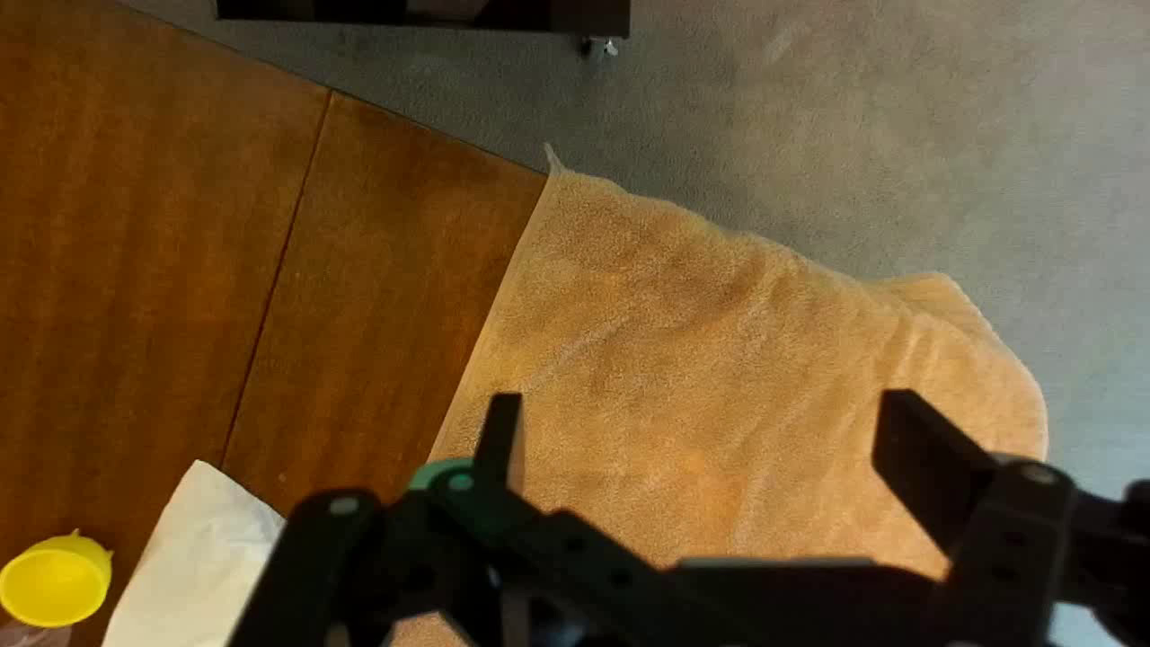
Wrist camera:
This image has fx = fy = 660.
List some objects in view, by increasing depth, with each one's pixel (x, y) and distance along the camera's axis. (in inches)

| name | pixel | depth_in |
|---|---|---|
| yellow plastic cup | [59, 580] | 17.3 |
| white paper napkin | [198, 569] | 18.7 |
| orange towel | [691, 385] | 21.1 |

